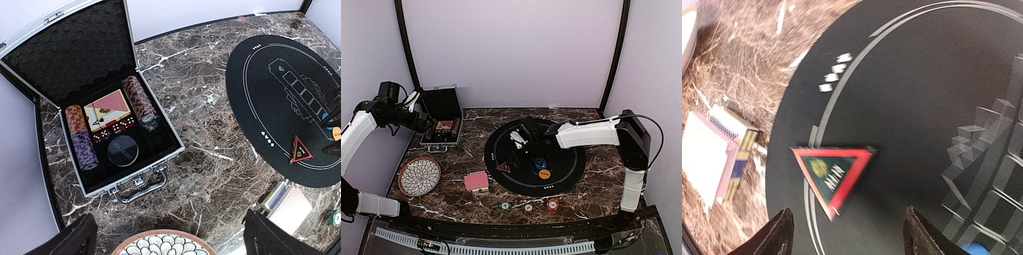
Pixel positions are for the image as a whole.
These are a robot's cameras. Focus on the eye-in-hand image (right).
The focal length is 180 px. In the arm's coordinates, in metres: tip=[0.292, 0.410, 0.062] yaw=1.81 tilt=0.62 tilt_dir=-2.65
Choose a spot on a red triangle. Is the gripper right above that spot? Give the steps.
Red triangle: pixel (834, 172)
Going straight down, the gripper lands at: (859, 200)
Offset right in the picture ≈ -0.018 m
Offset up in the picture ≈ 0.024 m
Picture right, in the arm's axes = (cos(yaw), sin(yaw)) = (cos(1.81), sin(1.81)) = (-0.237, 0.972)
Picture up, in the arm's axes = (-sin(yaw), cos(yaw)) = (-0.972, -0.237)
Move = offset right · picture right + offset up · picture up = -0.018 · (-0.237, 0.972) + 0.024 · (-0.972, -0.237) = (-0.019, -0.023) m
New position = tip + move = (0.292, 0.410) + (-0.019, -0.023) = (0.273, 0.387) m
Length of the move = √((-0.019)² + (-0.023)²) = 0.030 m
Lined up (within 0.02 m)? 0.030 ≥ 0.02, so no
